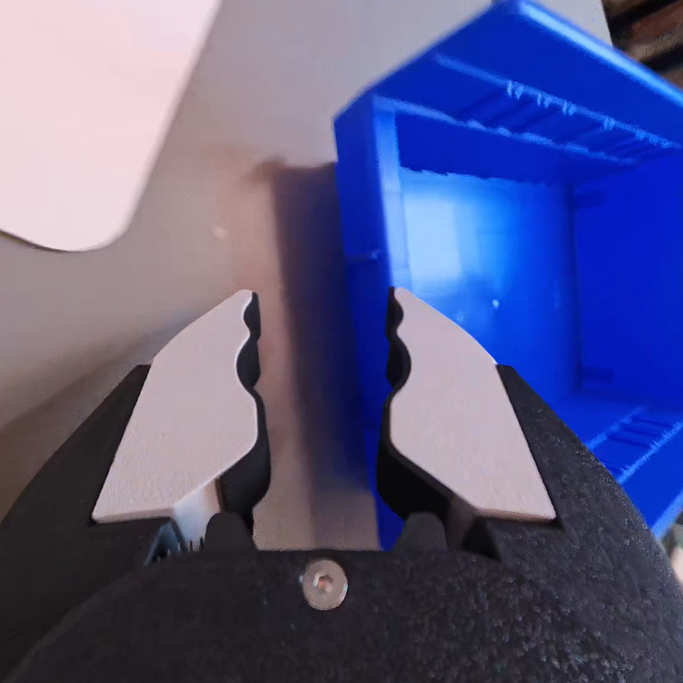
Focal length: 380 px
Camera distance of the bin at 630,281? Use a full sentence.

In this image, the depth of the bin at 630,281 is roughly 32.4cm.

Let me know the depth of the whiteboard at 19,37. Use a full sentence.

The z-distance from the camera to the whiteboard at 19,37 is 11.6cm.

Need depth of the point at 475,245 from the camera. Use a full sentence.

In this image, the depth of the point at 475,245 is roughly 26.5cm.

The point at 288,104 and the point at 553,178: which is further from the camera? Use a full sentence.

In terms of distance to the camera, between the point at 288,104 and the point at 553,178 the larger belongs to the point at 553,178.

